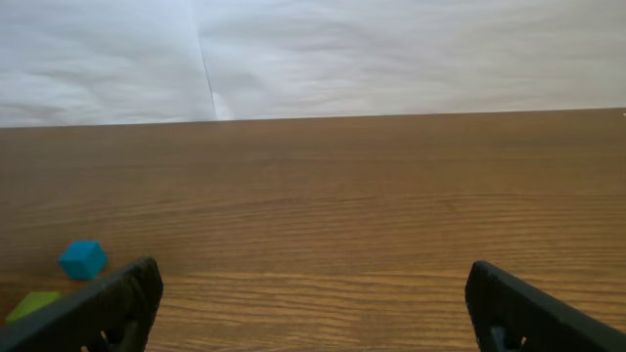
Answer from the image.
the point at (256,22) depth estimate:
21.1 inches.
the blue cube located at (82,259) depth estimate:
12.2 inches.
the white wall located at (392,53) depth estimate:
21.7 inches.
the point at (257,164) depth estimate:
19.4 inches.
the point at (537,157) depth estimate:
18.4 inches.
